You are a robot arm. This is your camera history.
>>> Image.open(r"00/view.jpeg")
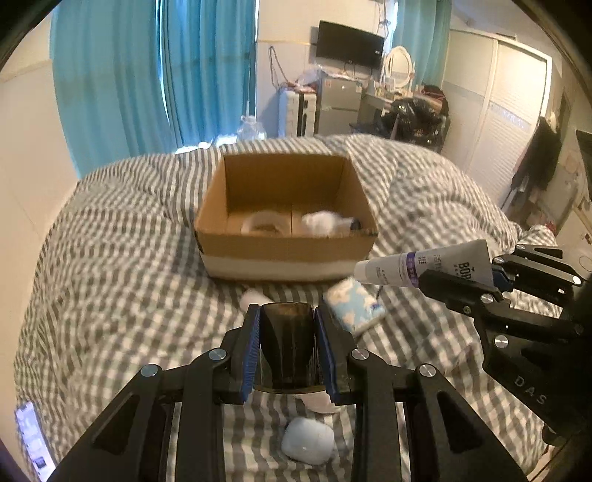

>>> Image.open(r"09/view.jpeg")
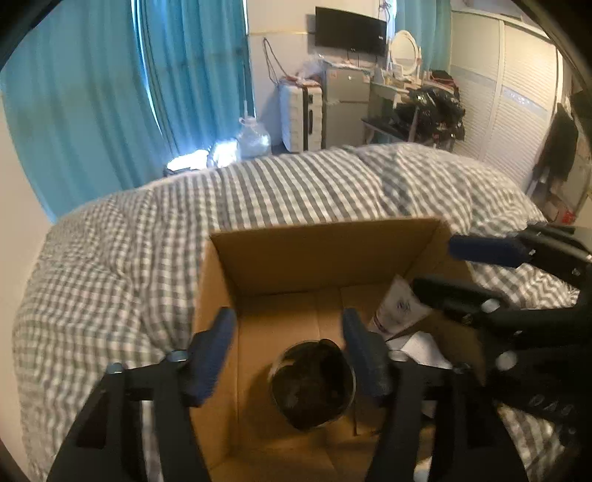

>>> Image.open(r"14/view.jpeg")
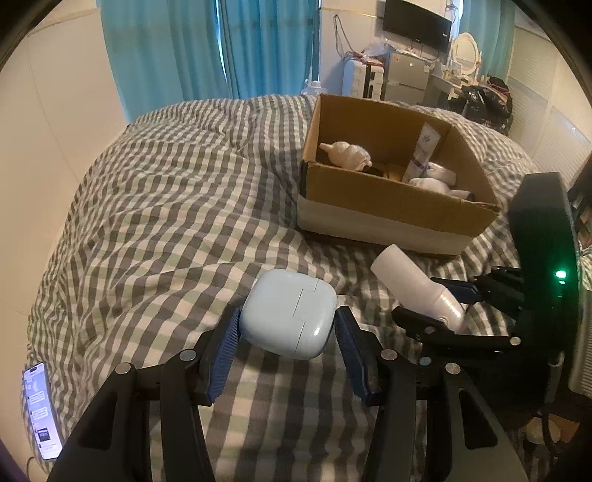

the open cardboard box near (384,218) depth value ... 20.3 centimeters.
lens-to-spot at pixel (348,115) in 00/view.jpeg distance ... 181.6 centimeters.
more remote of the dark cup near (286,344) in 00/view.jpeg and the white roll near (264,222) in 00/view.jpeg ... The white roll.
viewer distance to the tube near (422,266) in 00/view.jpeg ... 12.8 centimeters.
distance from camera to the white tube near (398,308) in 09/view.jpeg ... 14.9 centimeters.
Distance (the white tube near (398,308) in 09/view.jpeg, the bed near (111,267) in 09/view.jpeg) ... 37.7 centimeters.
